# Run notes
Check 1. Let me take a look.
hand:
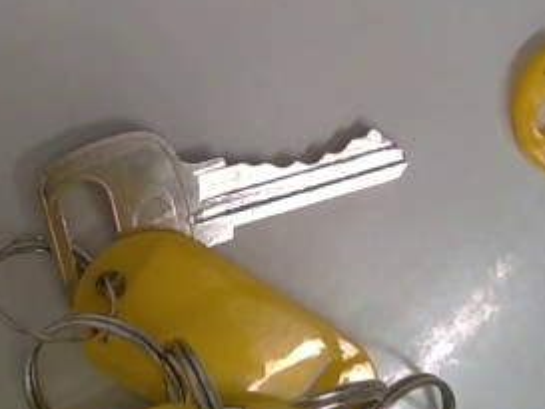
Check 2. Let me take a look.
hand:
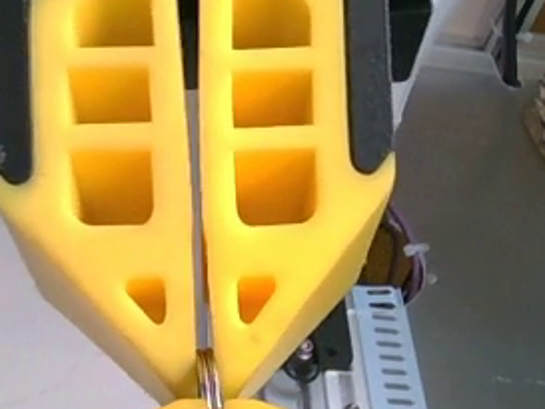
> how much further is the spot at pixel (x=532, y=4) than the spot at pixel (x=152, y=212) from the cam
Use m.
0.686 m
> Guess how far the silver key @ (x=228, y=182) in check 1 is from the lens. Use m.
0.110 m
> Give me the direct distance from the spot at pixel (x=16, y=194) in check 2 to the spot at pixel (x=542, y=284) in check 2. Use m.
0.602 m
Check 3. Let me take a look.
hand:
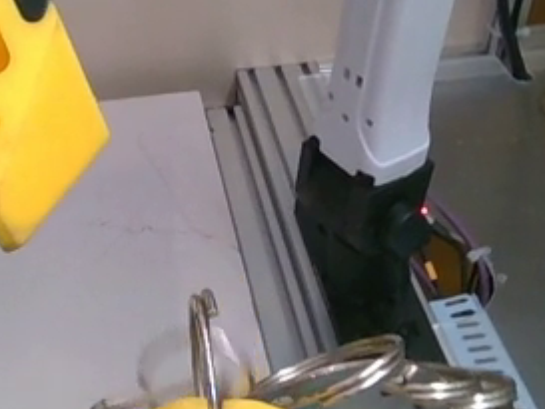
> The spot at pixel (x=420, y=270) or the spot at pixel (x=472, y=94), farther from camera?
the spot at pixel (x=472, y=94)
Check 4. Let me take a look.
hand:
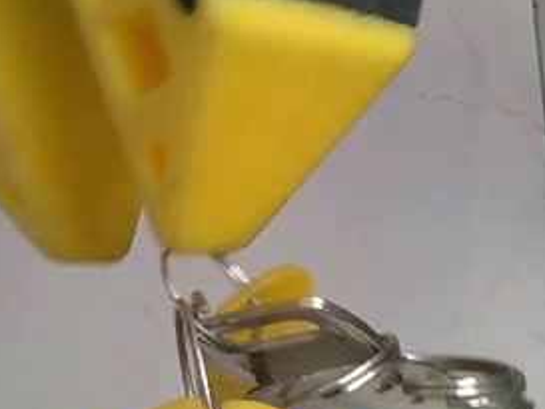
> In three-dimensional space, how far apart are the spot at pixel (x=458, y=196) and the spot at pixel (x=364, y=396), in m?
0.475 m
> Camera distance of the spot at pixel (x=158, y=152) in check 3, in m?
0.749 m
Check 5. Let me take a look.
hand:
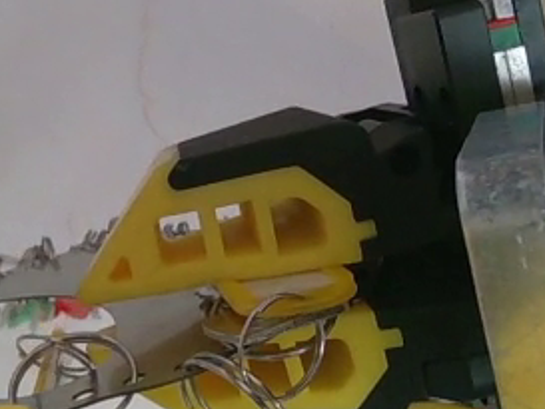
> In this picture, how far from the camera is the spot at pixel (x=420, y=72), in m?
0.145 m
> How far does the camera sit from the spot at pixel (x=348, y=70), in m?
0.746 m
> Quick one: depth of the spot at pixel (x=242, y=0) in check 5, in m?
0.757 m
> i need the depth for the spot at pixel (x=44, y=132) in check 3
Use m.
0.129 m
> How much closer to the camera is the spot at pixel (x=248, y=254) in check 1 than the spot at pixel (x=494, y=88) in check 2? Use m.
0.691 m
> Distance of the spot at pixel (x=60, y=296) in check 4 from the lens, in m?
0.550 m
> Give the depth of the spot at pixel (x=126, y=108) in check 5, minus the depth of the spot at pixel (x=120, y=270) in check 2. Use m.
0.566 m
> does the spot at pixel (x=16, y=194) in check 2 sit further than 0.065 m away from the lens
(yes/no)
yes
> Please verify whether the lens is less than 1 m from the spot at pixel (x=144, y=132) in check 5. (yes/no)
yes
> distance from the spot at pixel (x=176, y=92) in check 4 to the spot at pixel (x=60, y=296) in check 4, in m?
0.485 m
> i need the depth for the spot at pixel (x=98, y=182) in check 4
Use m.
0.131 m
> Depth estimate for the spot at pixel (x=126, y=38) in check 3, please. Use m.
0.793 m
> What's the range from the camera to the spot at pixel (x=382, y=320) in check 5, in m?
0.148 m
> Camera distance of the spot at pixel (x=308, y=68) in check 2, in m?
0.102 m
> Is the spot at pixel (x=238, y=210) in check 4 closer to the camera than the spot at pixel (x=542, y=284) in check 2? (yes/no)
yes
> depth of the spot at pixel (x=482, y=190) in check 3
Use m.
0.727 m
